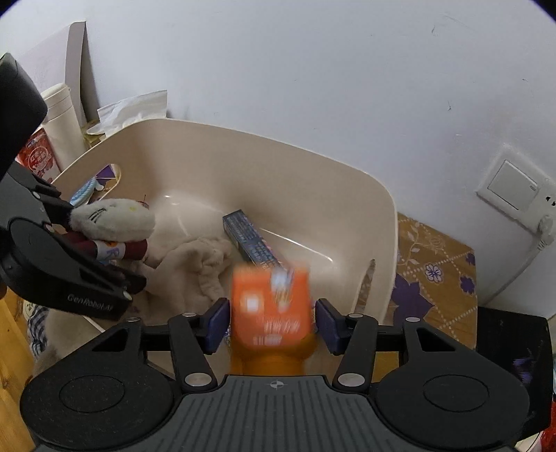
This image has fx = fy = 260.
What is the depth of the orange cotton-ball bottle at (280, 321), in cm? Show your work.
True size ≈ 3.6 cm
Endpoints: (231, 321), (312, 321)
Apparent size = 312 - 231 = 81 px
Depth = focal length × true size / apparent size = 260 × 3.6 / 81 = 11.6 cm
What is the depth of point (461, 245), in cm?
31.2
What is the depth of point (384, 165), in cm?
32.6
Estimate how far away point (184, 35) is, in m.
0.279
